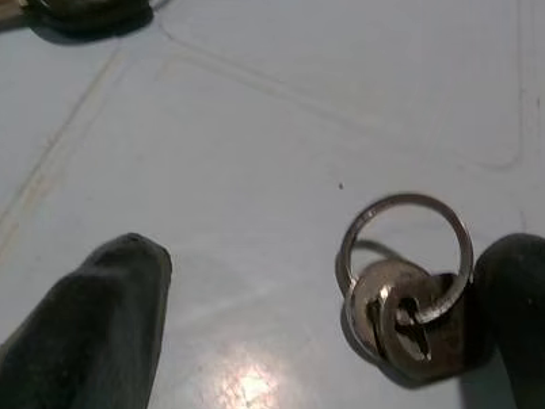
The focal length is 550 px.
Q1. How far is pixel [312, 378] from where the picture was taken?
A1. Approximately 99 mm.

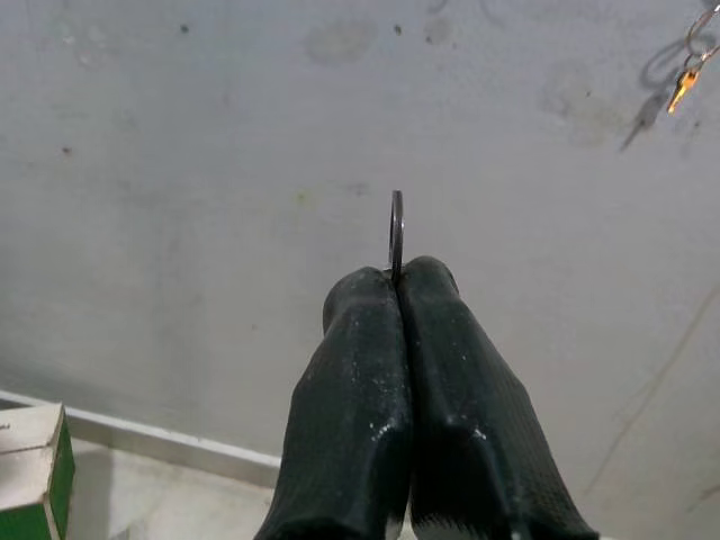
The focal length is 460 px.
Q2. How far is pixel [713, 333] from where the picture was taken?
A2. Approximately 571 mm.

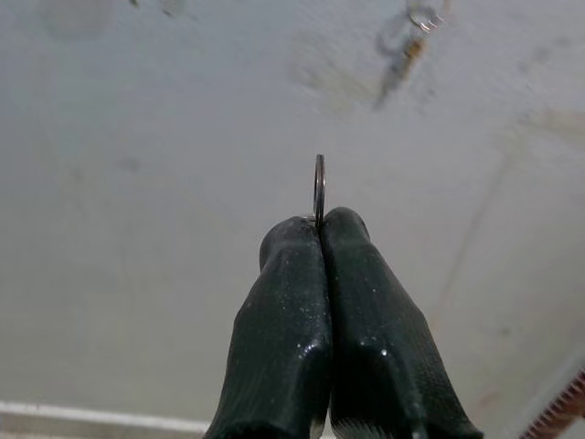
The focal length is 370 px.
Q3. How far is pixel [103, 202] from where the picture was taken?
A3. Approximately 512 mm.

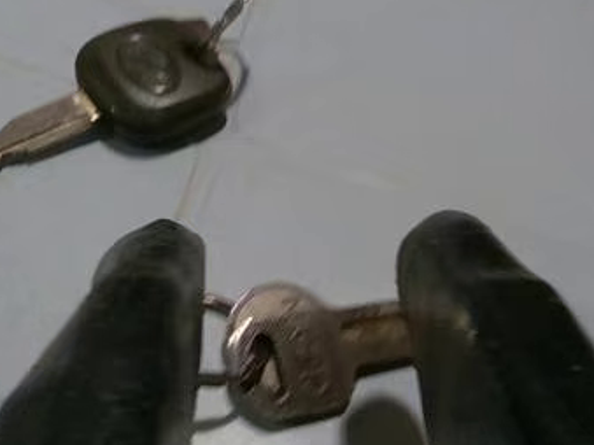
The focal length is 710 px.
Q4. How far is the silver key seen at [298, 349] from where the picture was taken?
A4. Approximately 126 mm.

